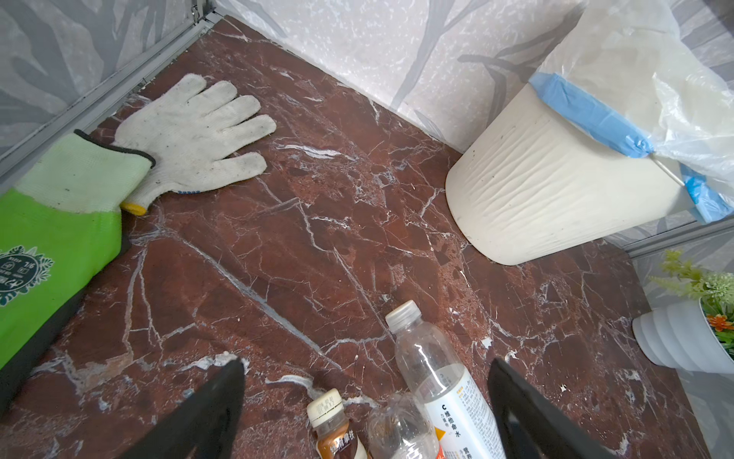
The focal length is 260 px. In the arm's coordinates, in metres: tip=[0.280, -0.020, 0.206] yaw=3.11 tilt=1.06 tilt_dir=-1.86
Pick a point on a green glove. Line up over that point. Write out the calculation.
Green glove: at (59, 209)
Going straight down, the gripper lands at: (276, 388)
Gap right in the image: about -0.204 m
Gap up in the image: about 0.125 m
Image right, in the arm's axes = (cos(yaw), sin(yaw)) = (cos(3.11), sin(3.11)) = (-1.000, 0.032)
Image up, in the arm's axes = (-sin(yaw), cos(yaw)) = (-0.032, -1.000)
Move = gap right * image right + gap up * image up = -0.204 * (-1.000, 0.032) + 0.125 * (-0.032, -1.000) = (0.200, -0.132) m
Goal = tip + move = (0.280, -0.020) + (0.200, -0.132) = (0.480, -0.152) m
Length of the move = sqrt(0.200^2 + (-0.132)^2) = 0.240 m
Lined up before moving (within 0.02 m)? 0.240 >= 0.02, so no
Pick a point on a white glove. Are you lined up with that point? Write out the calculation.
White glove: at (187, 129)
Going straight down, the gripper lands at: (276, 388)
Gap right in the image: about -0.148 m
Gap up in the image: about 0.253 m
Image right, in the arm's axes = (cos(yaw), sin(yaw)) = (cos(3.11), sin(3.11)) = (-1.000, 0.032)
Image up, in the arm's axes = (-sin(yaw), cos(yaw)) = (-0.032, -1.000)
Move = gap right * image right + gap up * image up = -0.148 * (-1.000, 0.032) + 0.253 * (-0.032, -1.000) = (0.140, -0.258) m
Goal = tip + move = (0.280, -0.020) + (0.140, -0.258) = (0.420, -0.278) m
Length of the move = sqrt(0.140^2 + (-0.258)^2) = 0.294 m
Lined up (within 0.02 m)? 0.294 >= 0.02, so no
